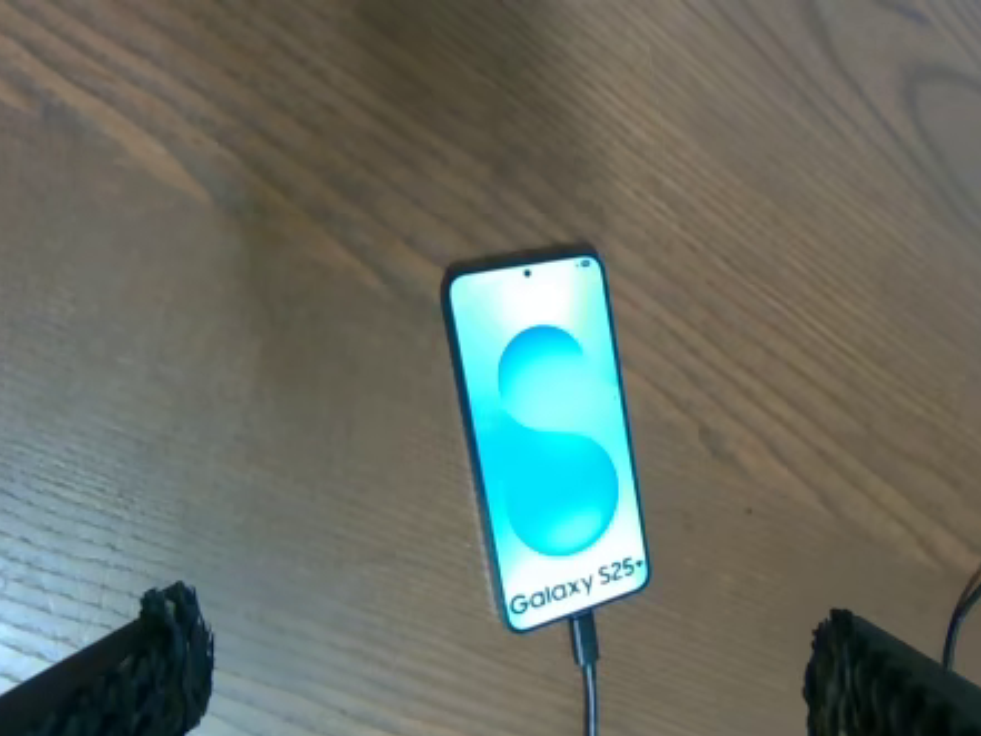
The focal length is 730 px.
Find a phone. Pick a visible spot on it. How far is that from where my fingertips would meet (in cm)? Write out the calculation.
Where the fingertips would meet: at (501, 656), depth ≈ 9.5 cm
Phone: at (526, 301), depth ≈ 30.5 cm
Forward = object depth − fingertip depth = 30.5 − 9.5 = 21.0 cm
Right of the fingertips ≈ 0.8 cm
Down from the fingertips ≈ -7.6 cm
Straight-line distance = √(forward² + right² + down²) = √(21.0² + 0.8² + (-7.6)²) = 22.3 cm
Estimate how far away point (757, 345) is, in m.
0.369
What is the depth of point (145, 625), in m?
0.088
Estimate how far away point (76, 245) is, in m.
0.245
